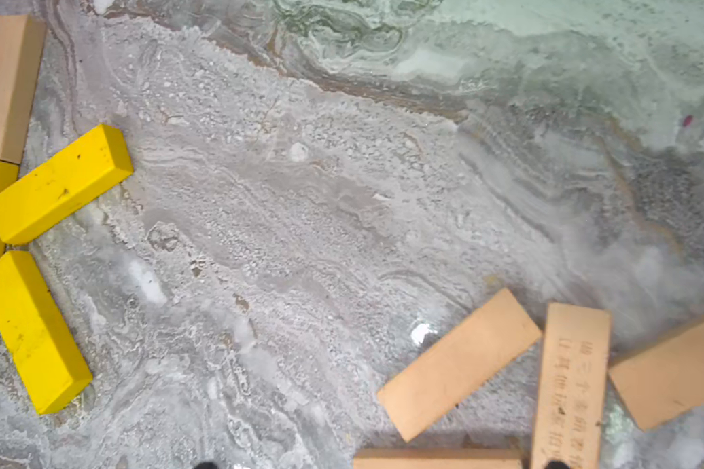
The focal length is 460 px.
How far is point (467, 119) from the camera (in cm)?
22.6
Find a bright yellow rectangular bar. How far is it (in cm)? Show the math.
Pixel: (91, 165)
Edge pixels: (45, 161), (77, 209)
Size in the image = √((77 - 45)² + (209 - 161)²) = 58 px
Physical size ≈ 3.3 cm
Distance from the camera = focal length · physical size / size in the image = 460 · 3.3 / 58 = 26.2 cm
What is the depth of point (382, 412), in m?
0.221
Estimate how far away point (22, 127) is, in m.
0.300
